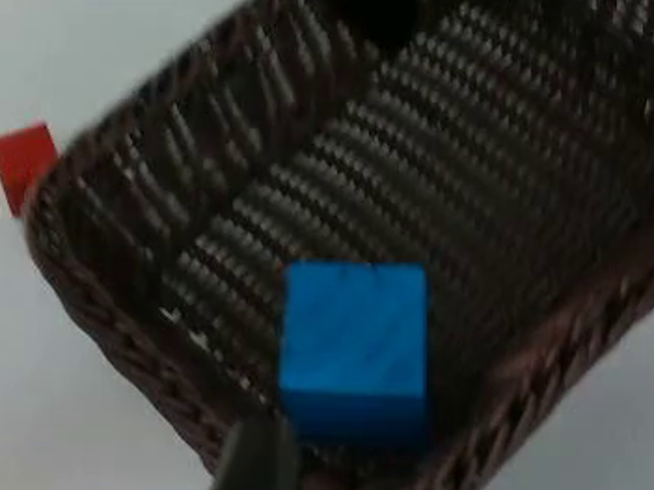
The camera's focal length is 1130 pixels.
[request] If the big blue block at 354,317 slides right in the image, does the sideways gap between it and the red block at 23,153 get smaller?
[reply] no
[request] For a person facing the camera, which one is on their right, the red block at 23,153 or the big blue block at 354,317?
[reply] the red block
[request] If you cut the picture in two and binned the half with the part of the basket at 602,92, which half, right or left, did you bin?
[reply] right
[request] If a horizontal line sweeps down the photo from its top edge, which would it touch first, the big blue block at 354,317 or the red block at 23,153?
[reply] the red block
